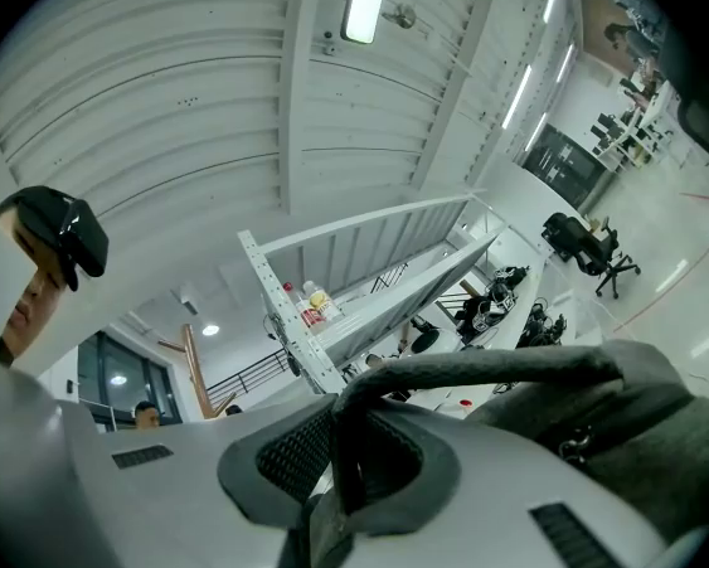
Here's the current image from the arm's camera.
(1) I'd like the distance from the camera to point x=181, y=199.
[A] 0.59 m
[B] 1.08 m
[C] 1.97 m
Solution: B
(2) quick check: point x=412, y=174 or point x=326, y=197 closer to cam?
[A] point x=326, y=197
[B] point x=412, y=174
Solution: A
(3) how far is it point x=224, y=204 to point x=416, y=141
[A] 4.01 m
[B] 2.35 m
Solution: B
